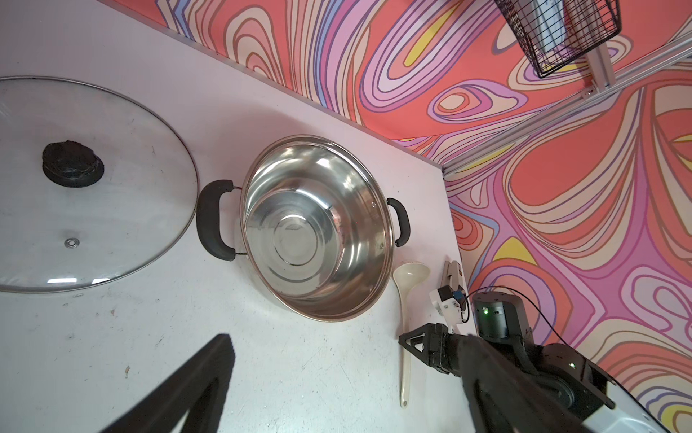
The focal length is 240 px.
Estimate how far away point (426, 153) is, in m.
0.851
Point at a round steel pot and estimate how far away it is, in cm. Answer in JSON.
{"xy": [315, 221], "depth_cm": 47.9}
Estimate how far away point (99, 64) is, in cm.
33.5
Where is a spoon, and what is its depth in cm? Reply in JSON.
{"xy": [412, 274], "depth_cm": 60.8}
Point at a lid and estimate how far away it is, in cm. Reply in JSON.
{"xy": [99, 173], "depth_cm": 28.0}
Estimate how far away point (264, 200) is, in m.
0.421
